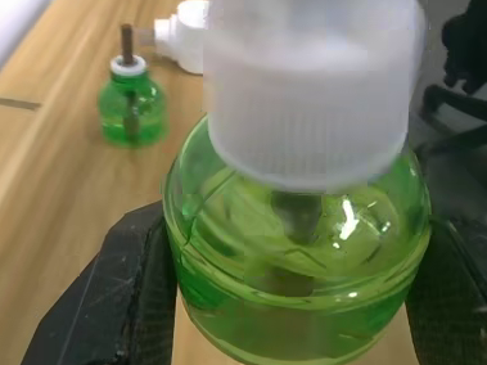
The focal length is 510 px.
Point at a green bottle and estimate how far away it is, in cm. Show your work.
Location: (131, 99)
Edge pixels: (101, 90), (154, 82)
Size in the image = √((154 - 101)² + (90 - 82)²) = 54 px
True size ≈ 3.2 cm
Depth = focal length × true size / size in the image = 510 × 3.2 / 54 = 30.2 cm
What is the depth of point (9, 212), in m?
0.29
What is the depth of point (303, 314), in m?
0.07
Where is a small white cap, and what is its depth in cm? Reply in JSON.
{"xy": [136, 70], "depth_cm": 30.1}
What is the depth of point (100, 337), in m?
0.06
